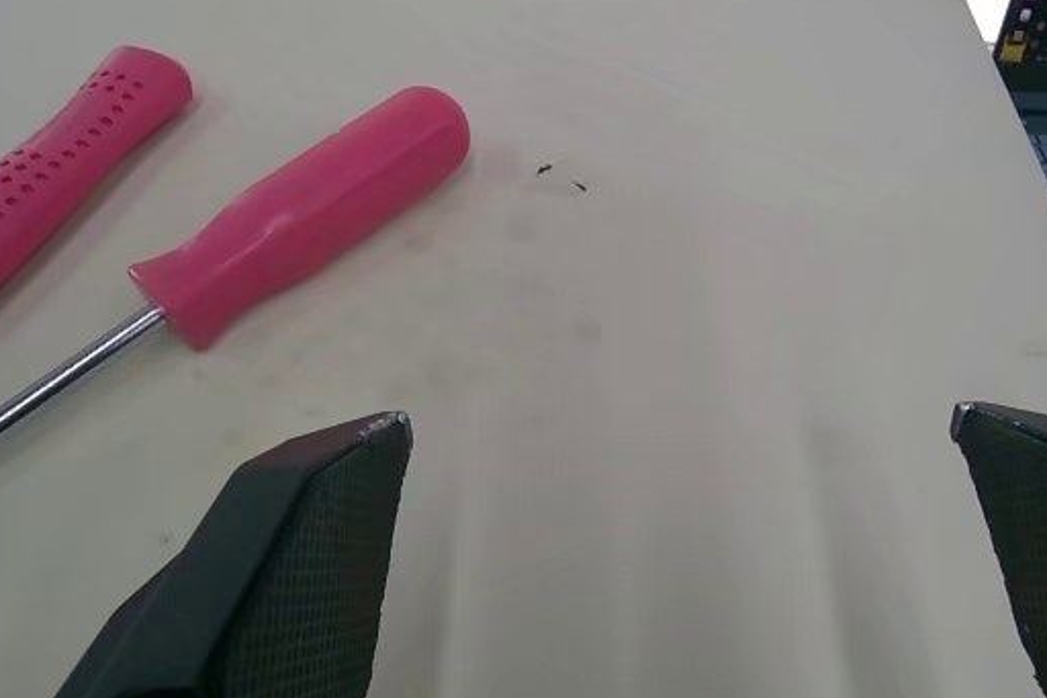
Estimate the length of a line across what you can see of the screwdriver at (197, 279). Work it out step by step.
Real size ≈ 1.9 cm
Edge pixels: (177, 248), (228, 325)
Size in the image = √((228 − 177)² + (325 − 248)²) = 92 px
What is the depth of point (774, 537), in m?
0.15
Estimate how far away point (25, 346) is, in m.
0.17
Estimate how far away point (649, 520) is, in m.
0.15
